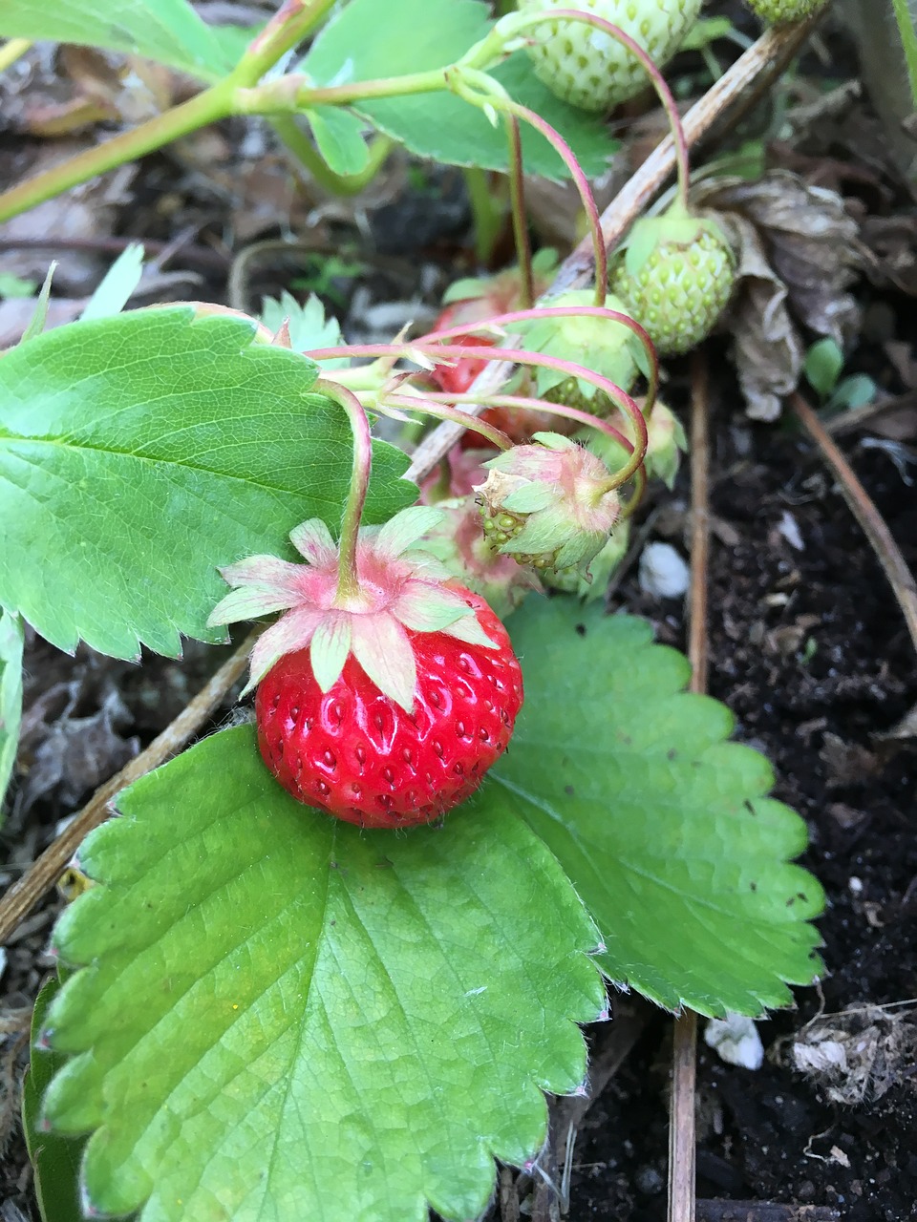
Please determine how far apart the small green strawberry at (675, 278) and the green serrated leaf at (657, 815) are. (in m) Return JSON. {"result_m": 0.060}
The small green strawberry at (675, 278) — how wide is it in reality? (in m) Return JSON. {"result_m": 0.014}
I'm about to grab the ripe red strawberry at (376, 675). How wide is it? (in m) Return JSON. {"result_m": 0.025}
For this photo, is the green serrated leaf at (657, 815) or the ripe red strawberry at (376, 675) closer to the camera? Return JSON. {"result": "ripe red strawberry"}
